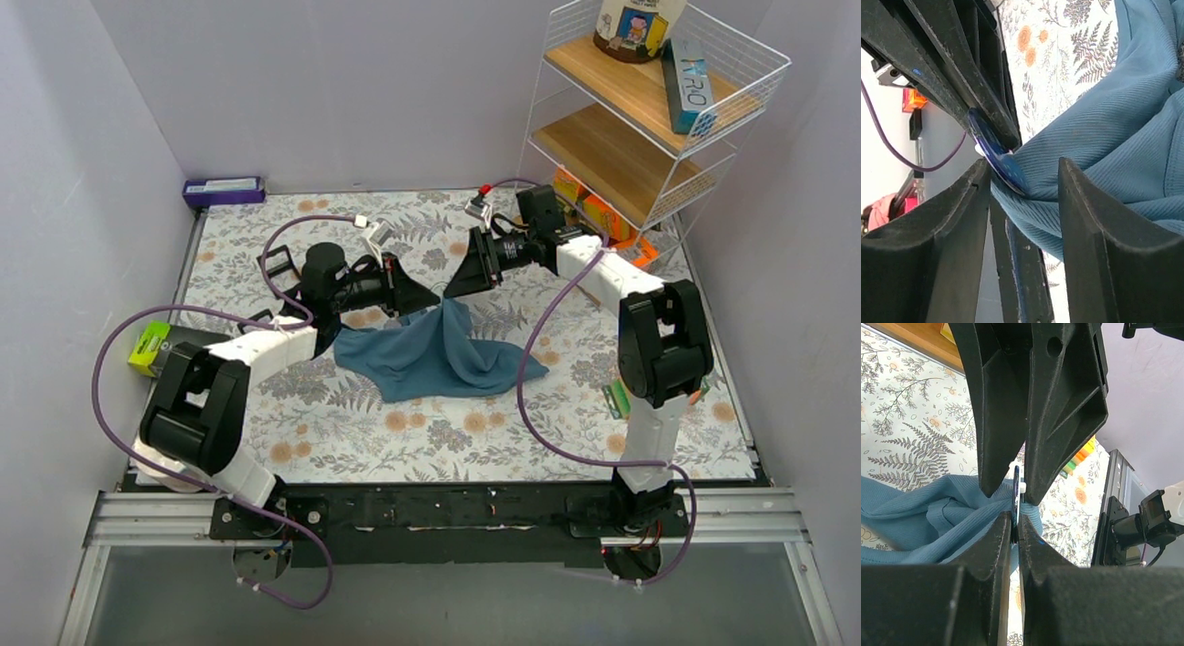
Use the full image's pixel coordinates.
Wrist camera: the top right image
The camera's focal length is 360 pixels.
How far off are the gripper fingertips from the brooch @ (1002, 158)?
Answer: 1 cm.
